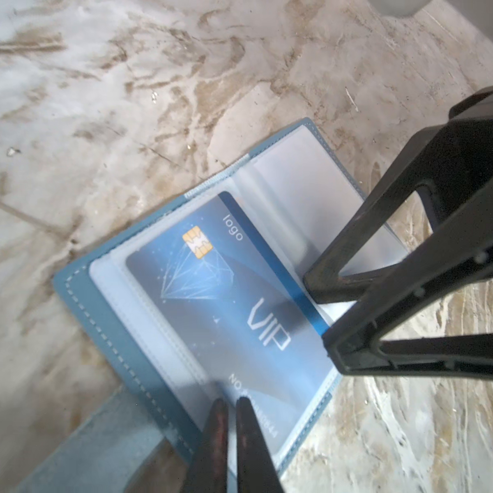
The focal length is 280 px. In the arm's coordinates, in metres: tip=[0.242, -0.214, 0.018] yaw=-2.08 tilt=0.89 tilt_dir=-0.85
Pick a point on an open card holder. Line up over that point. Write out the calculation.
Open card holder: at (80, 290)
Spot straight below the gripper: (216, 415)
Offset right in the image ≈ -0.051 m
Offset up in the image ≈ 0.038 m
Image right, in the arm's axes = (cos(yaw), sin(yaw)) = (cos(-2.08), sin(-2.08)) = (-0.487, -0.873)
Image up, in the arm's axes = (-sin(yaw), cos(yaw)) = (0.873, -0.487)
Move = offset right × image right + offset up × image up = -0.051 × (-0.487, -0.873) + 0.038 × (0.873, -0.487) = (0.058, 0.026) m
Target = tip + move = (0.242, -0.214) + (0.058, 0.026) = (0.300, -0.188) m
Distance to move = √(0.058² + 0.026²) = 0.064 m
Lined up before moving (within 0.02 m)? 0.064 ≥ 0.02, so no
